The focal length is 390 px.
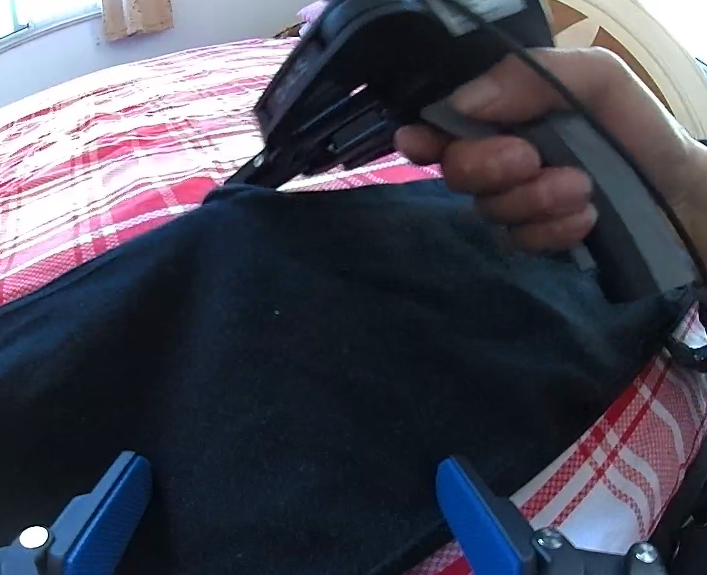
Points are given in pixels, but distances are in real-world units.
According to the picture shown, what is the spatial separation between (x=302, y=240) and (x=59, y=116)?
1.930ft

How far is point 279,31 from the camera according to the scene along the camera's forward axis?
1959 millimetres

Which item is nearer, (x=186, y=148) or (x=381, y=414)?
(x=381, y=414)

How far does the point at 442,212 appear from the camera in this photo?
193mm

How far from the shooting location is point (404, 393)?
0.399 feet

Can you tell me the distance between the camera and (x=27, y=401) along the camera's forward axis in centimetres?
8.7

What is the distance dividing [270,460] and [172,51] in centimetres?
234.1

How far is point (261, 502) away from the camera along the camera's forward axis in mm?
88

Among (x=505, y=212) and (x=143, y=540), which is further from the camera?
(x=505, y=212)

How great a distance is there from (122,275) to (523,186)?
0.152 m

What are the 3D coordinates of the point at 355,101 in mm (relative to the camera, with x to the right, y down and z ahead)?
(3, -79, 149)

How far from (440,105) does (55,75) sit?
2.300 m

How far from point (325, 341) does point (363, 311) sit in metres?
0.021

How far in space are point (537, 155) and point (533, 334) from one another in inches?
2.88

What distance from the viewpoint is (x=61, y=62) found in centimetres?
134.9

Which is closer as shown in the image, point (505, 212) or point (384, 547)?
point (384, 547)

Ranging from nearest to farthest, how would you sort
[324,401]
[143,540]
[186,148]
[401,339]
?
[143,540], [324,401], [401,339], [186,148]

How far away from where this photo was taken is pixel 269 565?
0.256 feet

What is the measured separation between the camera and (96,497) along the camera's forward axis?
65 mm

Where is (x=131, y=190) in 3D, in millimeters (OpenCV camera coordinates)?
(-142, -70, 217)

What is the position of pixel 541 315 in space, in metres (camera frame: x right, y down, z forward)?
(0.086, 0.010, 0.159)

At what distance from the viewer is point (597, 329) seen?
161 mm

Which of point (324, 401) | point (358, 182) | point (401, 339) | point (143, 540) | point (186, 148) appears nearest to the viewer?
point (143, 540)
